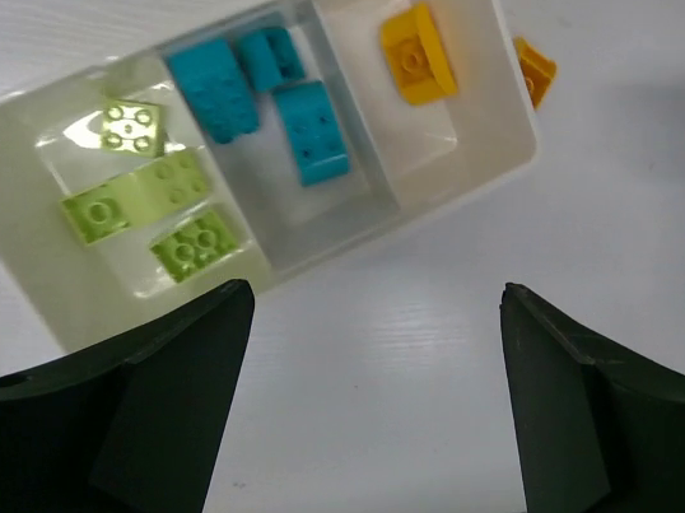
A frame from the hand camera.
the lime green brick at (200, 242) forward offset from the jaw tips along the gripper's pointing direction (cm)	12.0
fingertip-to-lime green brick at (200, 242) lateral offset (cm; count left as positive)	11.7
